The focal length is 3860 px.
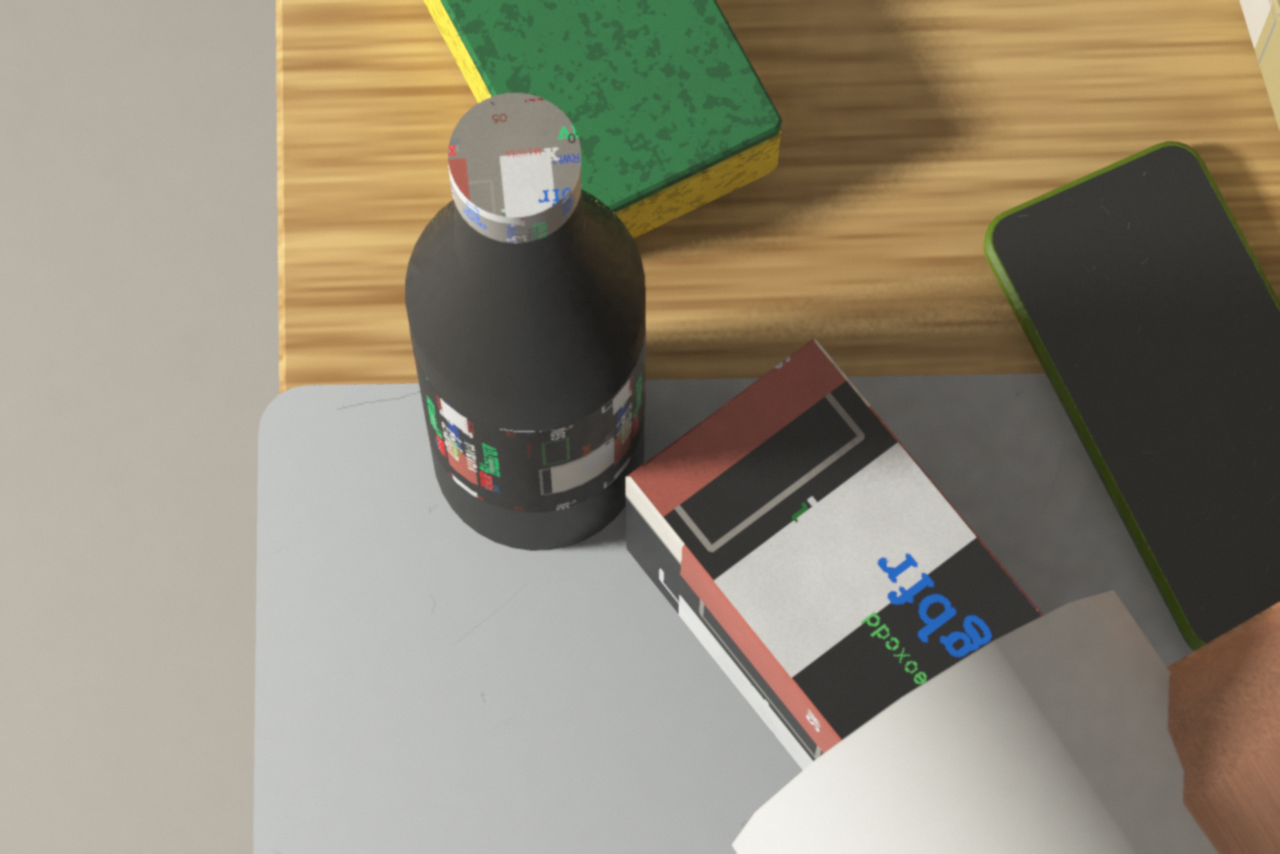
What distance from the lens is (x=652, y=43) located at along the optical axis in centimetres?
108.9

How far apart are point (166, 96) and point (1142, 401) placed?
3.479 feet

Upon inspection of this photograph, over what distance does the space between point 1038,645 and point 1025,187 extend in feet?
1.465

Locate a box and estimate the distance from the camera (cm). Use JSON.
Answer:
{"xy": [815, 555], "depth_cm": 100.5}

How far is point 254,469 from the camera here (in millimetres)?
1997

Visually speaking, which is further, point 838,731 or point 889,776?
point 838,731

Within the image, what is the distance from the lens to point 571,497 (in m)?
1.036

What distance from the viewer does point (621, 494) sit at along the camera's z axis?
1069mm

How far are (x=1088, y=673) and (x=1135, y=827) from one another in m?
0.030

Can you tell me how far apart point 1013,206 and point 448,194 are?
163 mm

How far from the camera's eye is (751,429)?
1.015m

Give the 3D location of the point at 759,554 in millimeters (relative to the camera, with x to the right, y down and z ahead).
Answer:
(31, 33, 1006)

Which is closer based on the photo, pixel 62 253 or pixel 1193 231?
pixel 1193 231

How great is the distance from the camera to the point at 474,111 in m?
0.873

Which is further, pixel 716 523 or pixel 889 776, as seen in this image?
pixel 716 523

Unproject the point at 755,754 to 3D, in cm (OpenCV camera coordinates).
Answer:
(3.2, 9.0, 106.5)

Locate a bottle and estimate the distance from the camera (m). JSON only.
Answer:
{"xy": [528, 333], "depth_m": 0.927}

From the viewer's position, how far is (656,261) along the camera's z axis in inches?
43.60

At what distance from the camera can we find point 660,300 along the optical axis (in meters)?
1.104
